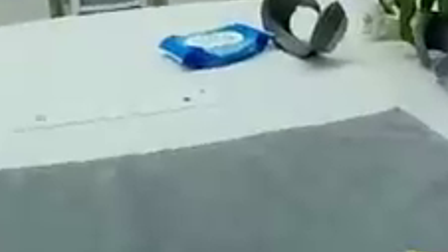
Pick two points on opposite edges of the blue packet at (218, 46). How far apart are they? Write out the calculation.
Real size ≈ 18.3 cm
Edge pixels: (169, 56), (268, 37)
Apparent size = √((268 − 169)² + (56 − 37)²) = 101 px
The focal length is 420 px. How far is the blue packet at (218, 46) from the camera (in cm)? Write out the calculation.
Depth = focal length × real size / apparent size = 420 × 18.3 / 101 = 76.1 cm
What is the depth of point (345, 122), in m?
0.489
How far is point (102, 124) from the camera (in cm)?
51.8
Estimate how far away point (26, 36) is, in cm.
92.3
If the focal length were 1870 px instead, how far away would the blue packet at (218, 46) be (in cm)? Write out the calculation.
Depth = focal length × real size / apparent size = 1870 × 18.3 / 101 = 338.8 cm
